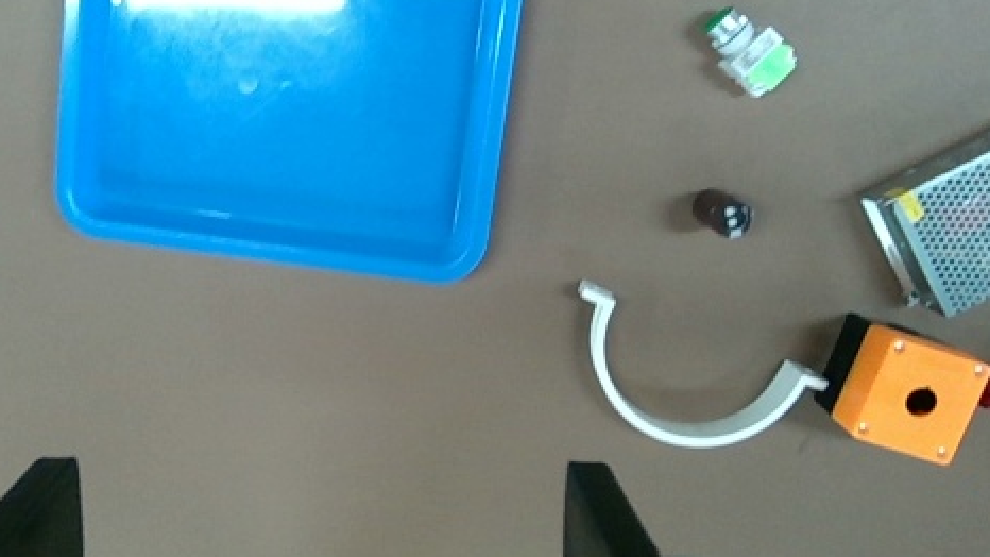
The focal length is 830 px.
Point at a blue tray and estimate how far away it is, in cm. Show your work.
Pixel: (285, 71)
Endpoints: (62, 54), (505, 106)
Apparent span = sqrt((505 - 62)^2 + (106 - 54)^2) = 446 px
Real span ≈ 33.1 cm
Depth = focal length * real span / apparent span = 830 * 33.1 / 446 = 61.6 cm
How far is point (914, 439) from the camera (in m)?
0.578
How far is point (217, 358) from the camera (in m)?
0.667
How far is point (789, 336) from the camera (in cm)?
63.5
